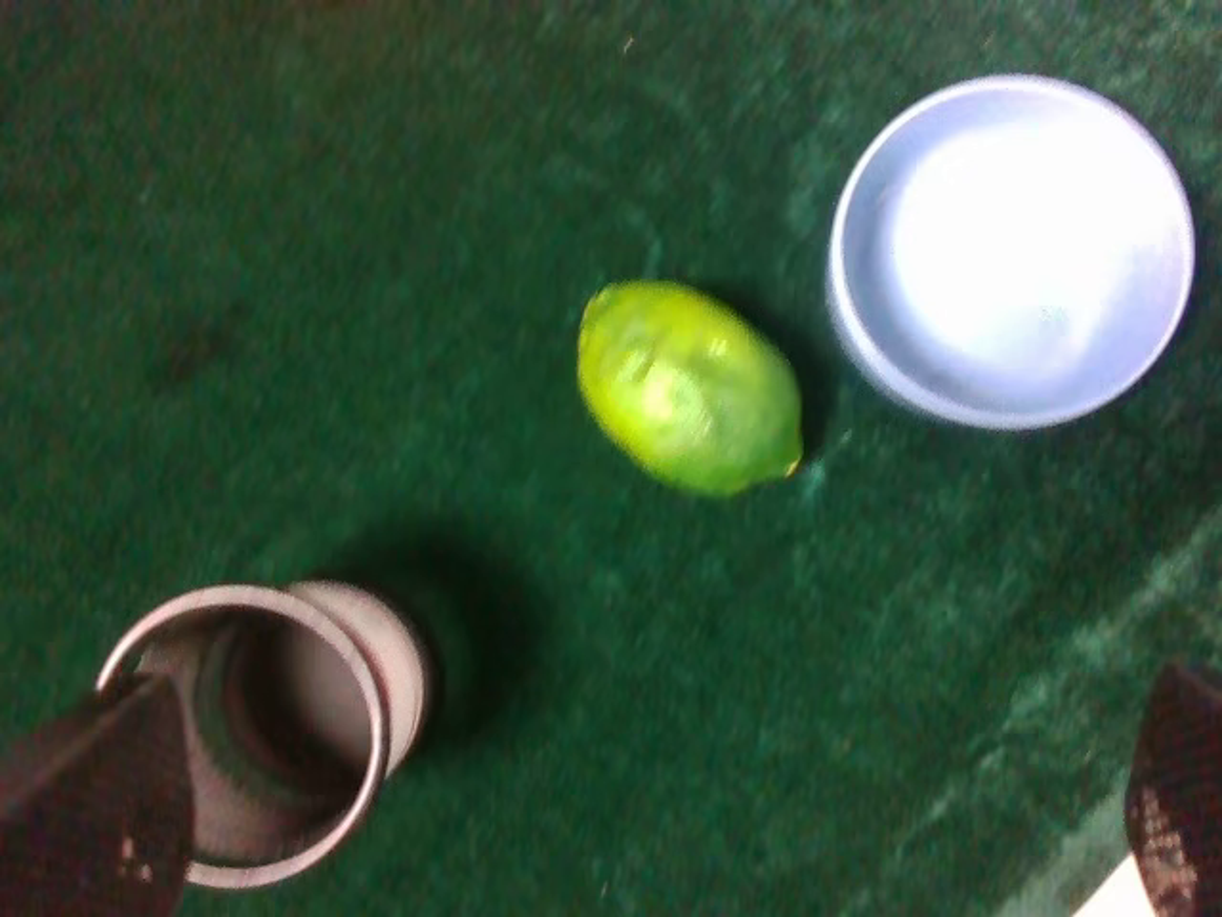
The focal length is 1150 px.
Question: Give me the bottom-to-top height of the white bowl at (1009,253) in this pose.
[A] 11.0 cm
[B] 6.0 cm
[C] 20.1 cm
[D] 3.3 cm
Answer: B

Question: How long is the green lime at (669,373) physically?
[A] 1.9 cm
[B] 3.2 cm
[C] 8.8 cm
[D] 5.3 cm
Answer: C

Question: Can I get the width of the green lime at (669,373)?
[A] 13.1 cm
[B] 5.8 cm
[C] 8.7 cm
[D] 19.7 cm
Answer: B

